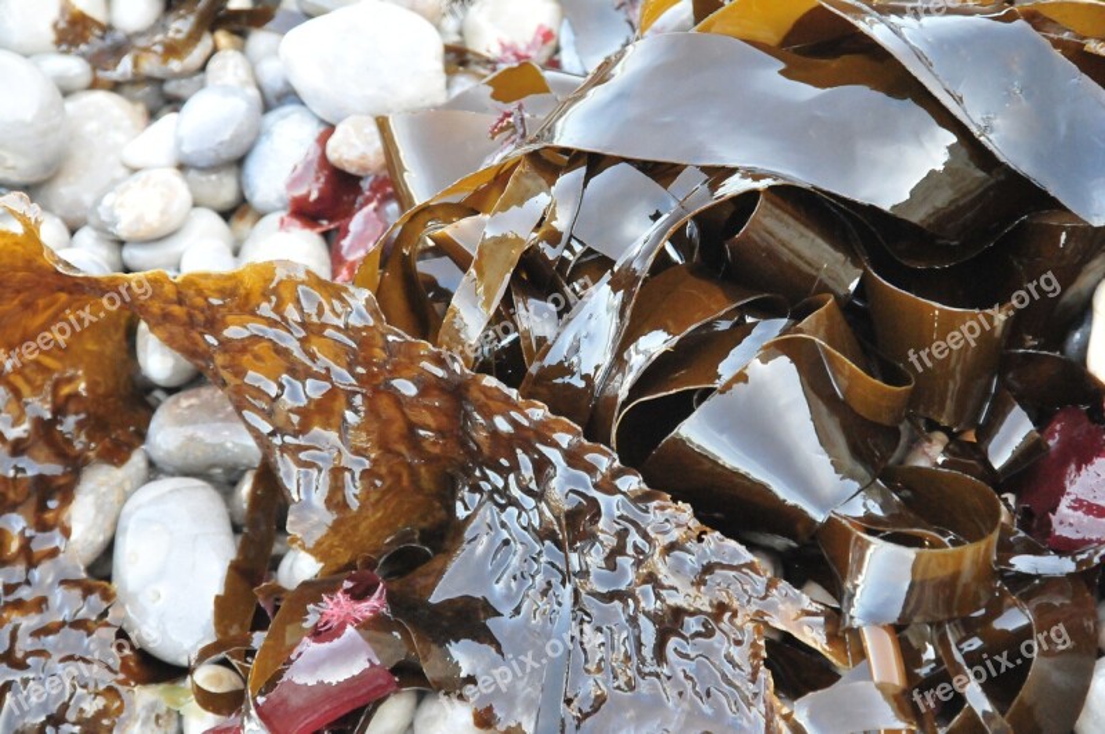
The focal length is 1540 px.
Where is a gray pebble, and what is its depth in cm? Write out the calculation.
Position in the image: (200, 436)
Endpoints: (152, 419), (260, 456)
Span in pixels = √((260 - 152)² + (456 - 419)²) = 114 px
Physical span ≈ 4.0 cm
Distance = focal length · physical span / span in pixels = 1540 · 4.0 / 114 = 54.0 cm
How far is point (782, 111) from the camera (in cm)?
49.5
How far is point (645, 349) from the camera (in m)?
0.484
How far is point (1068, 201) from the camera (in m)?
0.473
